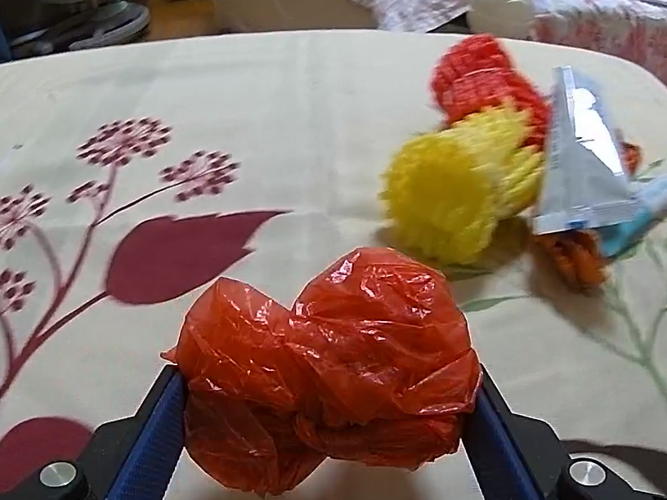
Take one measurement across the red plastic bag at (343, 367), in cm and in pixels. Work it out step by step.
Actual size ≈ 6.1 cm
Opposite edges: (188, 401), (469, 341)
Apparent size = √((469 - 188)² + (401 - 341)²) = 287 px
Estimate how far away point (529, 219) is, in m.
0.226
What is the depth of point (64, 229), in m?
0.220
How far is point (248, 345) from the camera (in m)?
0.100
